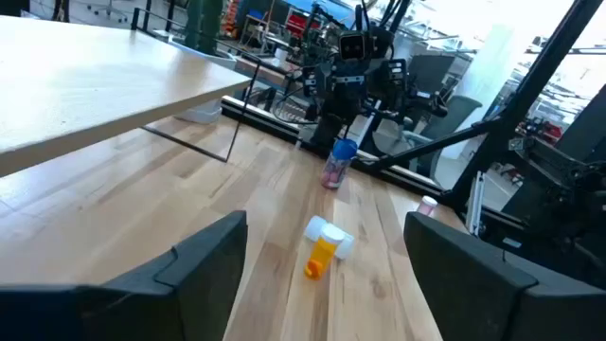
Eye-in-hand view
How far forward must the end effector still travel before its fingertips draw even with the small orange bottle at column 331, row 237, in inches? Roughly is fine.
The small orange bottle at column 331, row 237 is 7 inches ahead.
